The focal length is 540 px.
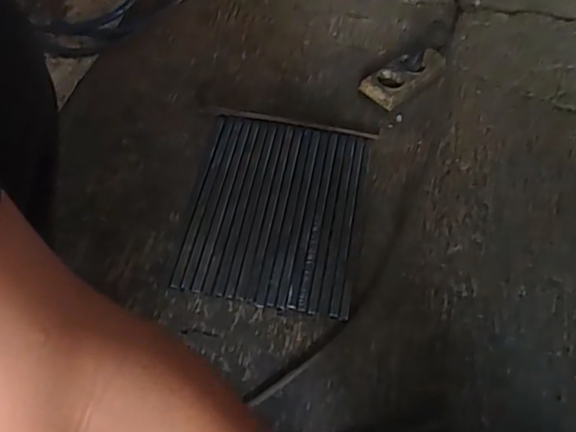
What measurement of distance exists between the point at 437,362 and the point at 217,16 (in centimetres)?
64.7

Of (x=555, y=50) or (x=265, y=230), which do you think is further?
(x=555, y=50)

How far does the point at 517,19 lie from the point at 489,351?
2.002 ft

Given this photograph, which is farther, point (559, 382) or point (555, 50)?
point (555, 50)

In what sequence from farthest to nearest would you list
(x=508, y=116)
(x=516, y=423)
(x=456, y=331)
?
(x=508, y=116), (x=456, y=331), (x=516, y=423)

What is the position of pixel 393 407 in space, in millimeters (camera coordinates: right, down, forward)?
(108, 196, 553)

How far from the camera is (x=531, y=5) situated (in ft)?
3.133

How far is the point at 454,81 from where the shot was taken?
2.664 ft

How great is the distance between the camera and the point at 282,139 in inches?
28.43

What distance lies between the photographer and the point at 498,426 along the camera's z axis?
0.545 meters

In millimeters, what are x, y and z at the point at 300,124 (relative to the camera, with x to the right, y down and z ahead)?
(17, -125, 743)

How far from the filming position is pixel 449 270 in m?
0.639

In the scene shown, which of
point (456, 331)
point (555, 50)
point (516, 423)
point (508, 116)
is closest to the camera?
point (516, 423)

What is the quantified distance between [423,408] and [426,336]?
78 mm

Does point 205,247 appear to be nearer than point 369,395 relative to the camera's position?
No

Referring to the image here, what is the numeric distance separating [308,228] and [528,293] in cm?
26.8

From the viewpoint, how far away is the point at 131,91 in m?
0.787

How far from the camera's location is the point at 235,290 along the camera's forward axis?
61.0cm

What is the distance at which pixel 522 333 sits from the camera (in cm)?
60.9

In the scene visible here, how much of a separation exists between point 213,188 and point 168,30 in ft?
1.087

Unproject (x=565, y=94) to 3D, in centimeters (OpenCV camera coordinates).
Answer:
(41.9, -18.4, 81.7)

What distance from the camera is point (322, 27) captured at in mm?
875

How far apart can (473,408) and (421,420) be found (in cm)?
5.8
